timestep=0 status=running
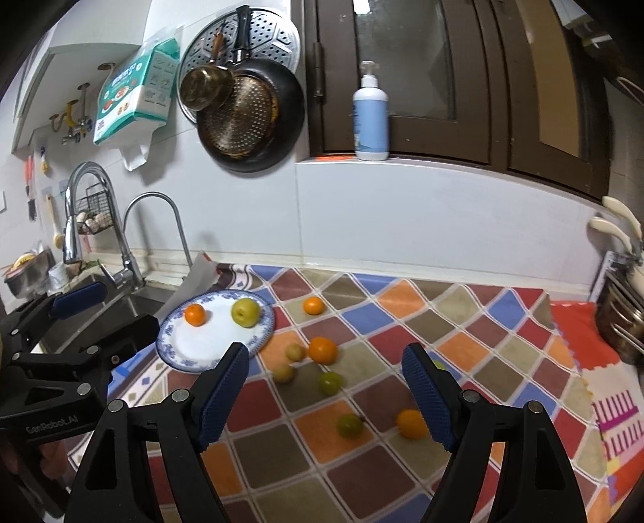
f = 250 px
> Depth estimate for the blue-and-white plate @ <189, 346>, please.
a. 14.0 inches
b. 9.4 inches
a. 14.0 inches
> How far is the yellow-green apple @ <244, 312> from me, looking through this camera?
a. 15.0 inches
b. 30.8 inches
a. 15.0 inches
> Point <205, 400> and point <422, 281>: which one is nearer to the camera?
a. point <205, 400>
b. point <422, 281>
a. point <205, 400>
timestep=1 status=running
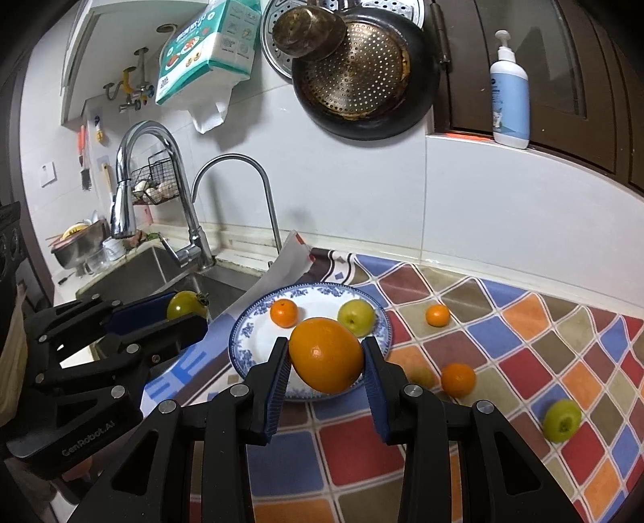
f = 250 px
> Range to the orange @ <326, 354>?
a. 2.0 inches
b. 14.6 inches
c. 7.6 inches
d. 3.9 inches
d. 3.9 inches
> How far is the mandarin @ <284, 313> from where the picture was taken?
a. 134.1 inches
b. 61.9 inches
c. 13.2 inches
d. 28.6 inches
c. 13.2 inches
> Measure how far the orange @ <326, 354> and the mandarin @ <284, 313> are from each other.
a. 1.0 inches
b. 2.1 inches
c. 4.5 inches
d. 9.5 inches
d. 9.5 inches
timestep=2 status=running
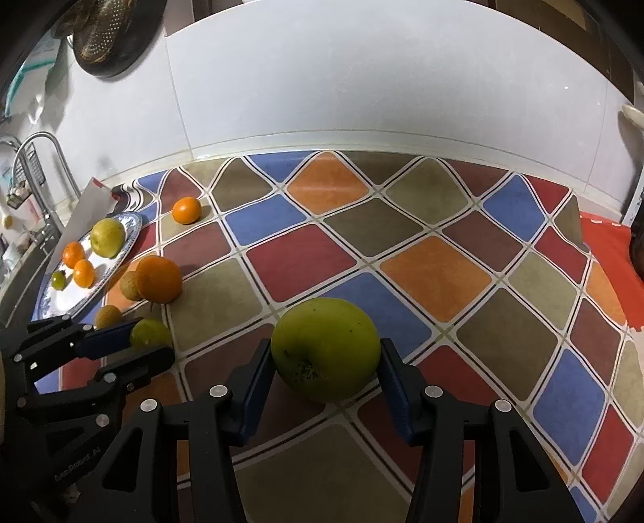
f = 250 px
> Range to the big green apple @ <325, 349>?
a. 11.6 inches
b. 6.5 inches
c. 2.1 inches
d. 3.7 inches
d. 3.7 inches
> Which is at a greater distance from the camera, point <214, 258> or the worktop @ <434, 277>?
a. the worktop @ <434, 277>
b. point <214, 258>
b. point <214, 258>
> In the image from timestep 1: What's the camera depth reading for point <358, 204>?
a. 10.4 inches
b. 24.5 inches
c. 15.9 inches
c. 15.9 inches
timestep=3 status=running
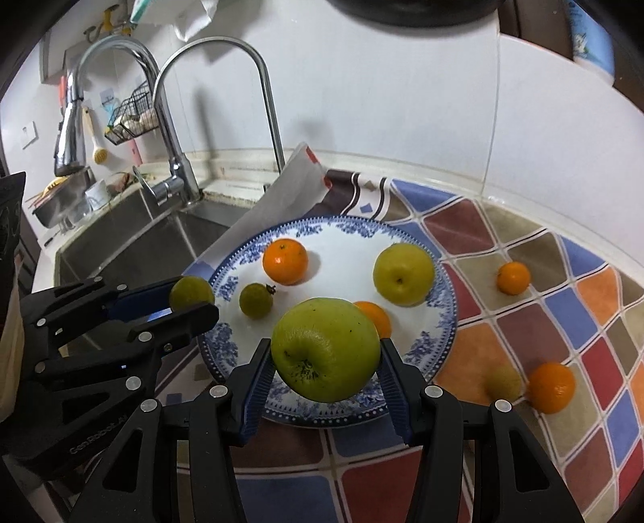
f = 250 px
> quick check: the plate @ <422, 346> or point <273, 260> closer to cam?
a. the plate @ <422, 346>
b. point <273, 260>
a. the plate @ <422, 346>
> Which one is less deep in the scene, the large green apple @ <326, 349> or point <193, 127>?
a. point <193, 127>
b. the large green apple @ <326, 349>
b. the large green apple @ <326, 349>
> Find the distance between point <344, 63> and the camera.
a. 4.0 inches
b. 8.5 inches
b. 8.5 inches
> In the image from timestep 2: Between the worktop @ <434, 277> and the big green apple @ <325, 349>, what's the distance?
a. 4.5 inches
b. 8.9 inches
a. 4.5 inches
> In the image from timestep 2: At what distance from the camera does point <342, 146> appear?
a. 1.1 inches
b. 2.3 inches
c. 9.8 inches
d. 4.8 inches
c. 9.8 inches
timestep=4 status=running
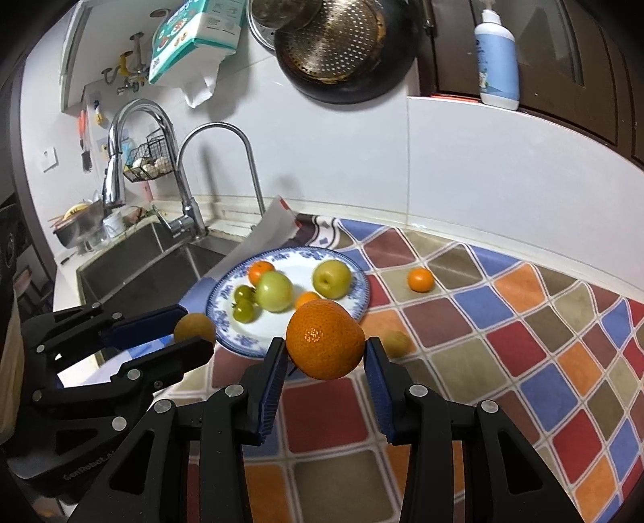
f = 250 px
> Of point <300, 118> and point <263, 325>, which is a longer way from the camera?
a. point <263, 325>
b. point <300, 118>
b. point <300, 118>
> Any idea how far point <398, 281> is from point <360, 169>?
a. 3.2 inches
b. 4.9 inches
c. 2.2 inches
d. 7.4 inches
d. 7.4 inches
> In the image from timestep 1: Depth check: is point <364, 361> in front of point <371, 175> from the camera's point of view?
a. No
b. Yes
b. Yes
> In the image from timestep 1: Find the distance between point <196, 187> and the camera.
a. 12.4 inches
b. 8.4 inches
a. 12.4 inches
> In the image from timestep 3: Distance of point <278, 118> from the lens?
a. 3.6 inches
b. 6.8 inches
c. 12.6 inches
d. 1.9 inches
c. 12.6 inches
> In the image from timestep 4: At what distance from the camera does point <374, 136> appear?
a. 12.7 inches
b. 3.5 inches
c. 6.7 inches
a. 12.7 inches
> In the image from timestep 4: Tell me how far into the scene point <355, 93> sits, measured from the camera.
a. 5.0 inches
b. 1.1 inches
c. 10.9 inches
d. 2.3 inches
c. 10.9 inches
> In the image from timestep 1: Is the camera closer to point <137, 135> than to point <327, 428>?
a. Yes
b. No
b. No
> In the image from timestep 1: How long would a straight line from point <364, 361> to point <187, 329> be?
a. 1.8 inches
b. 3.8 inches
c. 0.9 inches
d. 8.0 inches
b. 3.8 inches
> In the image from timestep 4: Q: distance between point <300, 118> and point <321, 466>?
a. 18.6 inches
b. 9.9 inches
a. 18.6 inches
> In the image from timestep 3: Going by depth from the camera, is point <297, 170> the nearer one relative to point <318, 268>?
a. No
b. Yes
a. No
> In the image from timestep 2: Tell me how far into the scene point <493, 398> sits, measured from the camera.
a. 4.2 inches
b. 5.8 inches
a. 4.2 inches
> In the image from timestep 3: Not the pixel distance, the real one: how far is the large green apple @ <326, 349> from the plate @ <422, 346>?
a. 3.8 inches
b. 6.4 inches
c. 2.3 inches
a. 3.8 inches
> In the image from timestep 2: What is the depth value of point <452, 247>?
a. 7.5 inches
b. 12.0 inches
a. 7.5 inches
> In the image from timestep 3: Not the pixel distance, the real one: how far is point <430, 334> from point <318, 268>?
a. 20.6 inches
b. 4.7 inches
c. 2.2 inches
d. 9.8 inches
b. 4.7 inches
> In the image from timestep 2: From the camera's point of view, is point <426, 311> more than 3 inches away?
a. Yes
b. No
a. Yes
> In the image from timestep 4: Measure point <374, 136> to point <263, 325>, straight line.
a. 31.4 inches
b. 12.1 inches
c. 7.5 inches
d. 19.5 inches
b. 12.1 inches
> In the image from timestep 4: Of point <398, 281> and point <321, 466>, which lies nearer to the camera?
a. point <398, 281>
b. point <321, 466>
b. point <321, 466>
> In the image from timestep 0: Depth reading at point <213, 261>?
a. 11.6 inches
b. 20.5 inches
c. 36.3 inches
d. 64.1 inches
b. 20.5 inches
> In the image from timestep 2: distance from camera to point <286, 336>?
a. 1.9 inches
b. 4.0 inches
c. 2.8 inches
b. 4.0 inches
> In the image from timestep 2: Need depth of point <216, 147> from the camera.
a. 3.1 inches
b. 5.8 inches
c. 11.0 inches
c. 11.0 inches
